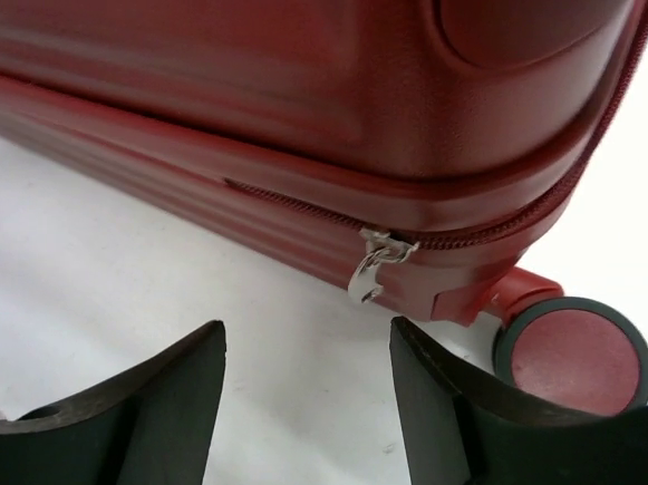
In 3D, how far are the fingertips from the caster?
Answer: 10.3 cm
